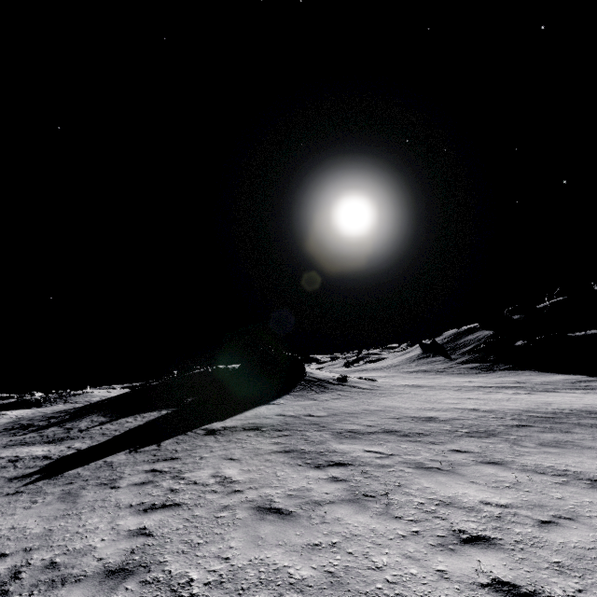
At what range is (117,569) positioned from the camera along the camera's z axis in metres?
4.48

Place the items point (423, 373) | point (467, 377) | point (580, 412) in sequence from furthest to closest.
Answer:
point (423, 373) > point (467, 377) > point (580, 412)

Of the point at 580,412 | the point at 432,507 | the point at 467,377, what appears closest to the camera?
the point at 432,507

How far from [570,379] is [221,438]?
35647 mm

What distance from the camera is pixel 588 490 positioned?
19.3 ft

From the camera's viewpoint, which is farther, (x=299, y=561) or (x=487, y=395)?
(x=487, y=395)

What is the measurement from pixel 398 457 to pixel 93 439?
1480cm

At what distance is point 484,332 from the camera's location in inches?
2490

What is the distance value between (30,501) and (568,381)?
39.7 metres

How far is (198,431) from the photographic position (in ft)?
45.9

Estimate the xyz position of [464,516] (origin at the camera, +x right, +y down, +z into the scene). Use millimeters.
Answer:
(2849, 3748, 5137)

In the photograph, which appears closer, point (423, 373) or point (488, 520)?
point (488, 520)

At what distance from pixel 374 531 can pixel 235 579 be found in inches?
88.9

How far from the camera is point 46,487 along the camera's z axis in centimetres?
874

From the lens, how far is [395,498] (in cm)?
596

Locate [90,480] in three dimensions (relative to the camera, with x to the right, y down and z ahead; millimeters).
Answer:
(-6199, 5422, 8875)

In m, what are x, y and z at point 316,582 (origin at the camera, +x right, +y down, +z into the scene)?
(0.23, 3.61, 3.79)

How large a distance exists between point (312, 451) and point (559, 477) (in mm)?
6075

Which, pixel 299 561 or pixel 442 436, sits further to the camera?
pixel 442 436

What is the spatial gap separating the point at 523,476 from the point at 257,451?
23.9 feet

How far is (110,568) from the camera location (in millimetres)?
4520

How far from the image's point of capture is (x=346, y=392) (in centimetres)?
2333

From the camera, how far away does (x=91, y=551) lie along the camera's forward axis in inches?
198
